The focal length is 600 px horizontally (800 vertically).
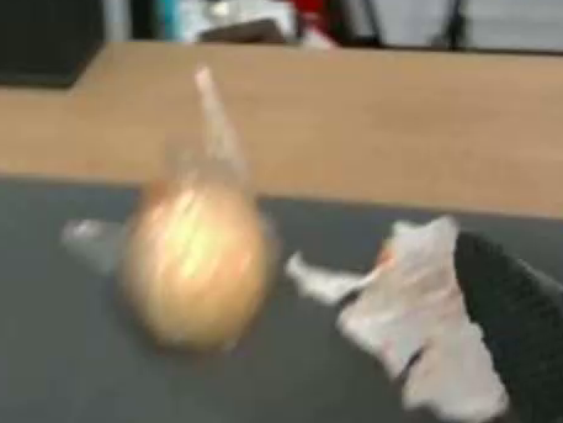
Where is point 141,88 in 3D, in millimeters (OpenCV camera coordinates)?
(-136, -91, 572)

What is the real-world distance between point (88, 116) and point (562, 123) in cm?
40.0

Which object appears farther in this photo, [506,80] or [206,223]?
[506,80]

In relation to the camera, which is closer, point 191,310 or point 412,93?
point 191,310

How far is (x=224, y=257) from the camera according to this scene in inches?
12.24

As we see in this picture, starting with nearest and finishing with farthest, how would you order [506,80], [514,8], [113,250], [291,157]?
1. [113,250]
2. [291,157]
3. [506,80]
4. [514,8]

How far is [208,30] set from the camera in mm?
1026

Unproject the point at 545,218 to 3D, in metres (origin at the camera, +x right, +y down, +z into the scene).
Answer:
(0.169, 0.004, 0.432)

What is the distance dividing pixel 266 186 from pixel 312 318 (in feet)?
0.40

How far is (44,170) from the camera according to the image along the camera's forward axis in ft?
1.49

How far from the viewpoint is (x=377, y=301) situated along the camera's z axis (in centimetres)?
34.2

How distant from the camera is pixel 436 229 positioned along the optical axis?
0.38 metres

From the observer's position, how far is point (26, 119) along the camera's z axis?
0.52m

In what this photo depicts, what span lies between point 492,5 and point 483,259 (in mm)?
2944

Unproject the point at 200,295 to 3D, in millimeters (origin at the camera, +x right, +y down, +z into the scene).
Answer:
(-42, 32, 306)

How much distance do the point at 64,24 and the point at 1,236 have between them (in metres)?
0.22

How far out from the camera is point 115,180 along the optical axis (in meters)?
0.45

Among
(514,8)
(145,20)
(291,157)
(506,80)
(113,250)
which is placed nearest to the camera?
(113,250)

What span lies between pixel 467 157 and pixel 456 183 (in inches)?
1.43

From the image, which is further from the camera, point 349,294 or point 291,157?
point 291,157

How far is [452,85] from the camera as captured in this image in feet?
1.95

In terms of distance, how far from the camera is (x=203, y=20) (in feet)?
3.45

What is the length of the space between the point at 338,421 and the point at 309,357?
0.04 metres
